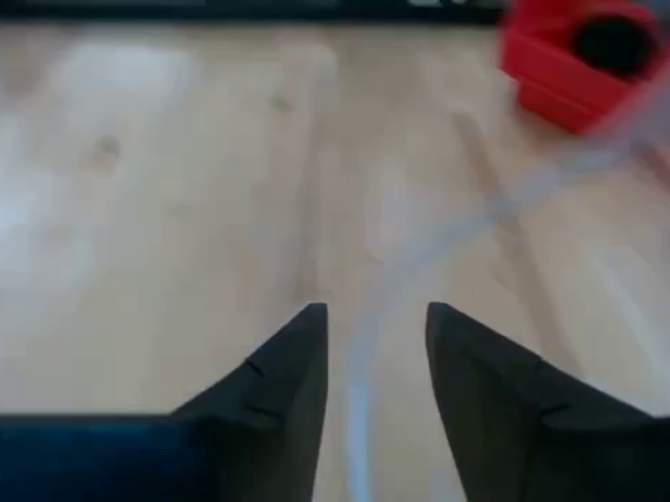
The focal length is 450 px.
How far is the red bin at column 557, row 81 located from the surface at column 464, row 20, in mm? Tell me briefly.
Close to 175 millimetres.
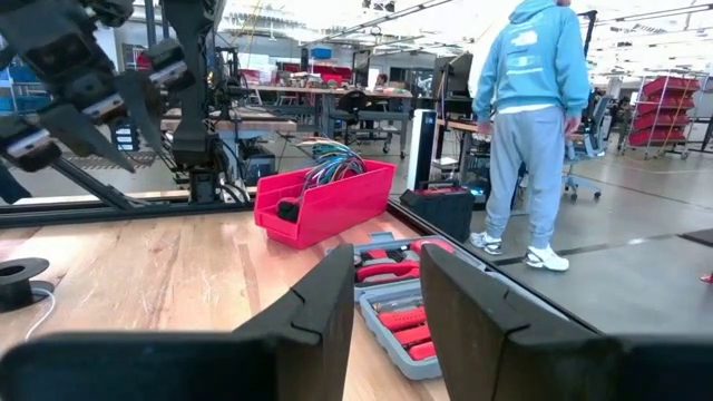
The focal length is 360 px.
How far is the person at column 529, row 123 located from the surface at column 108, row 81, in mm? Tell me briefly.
Close to 1984 millimetres.
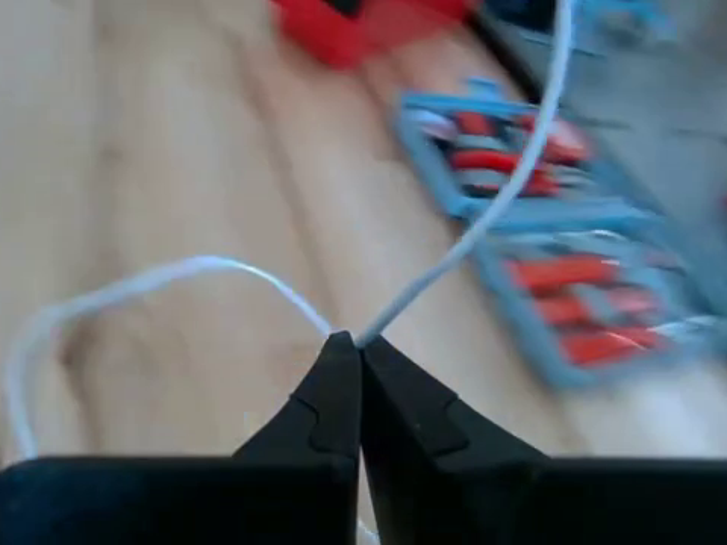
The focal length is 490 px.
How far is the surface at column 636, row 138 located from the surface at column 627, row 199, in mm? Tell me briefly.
Close to 2626 millimetres.
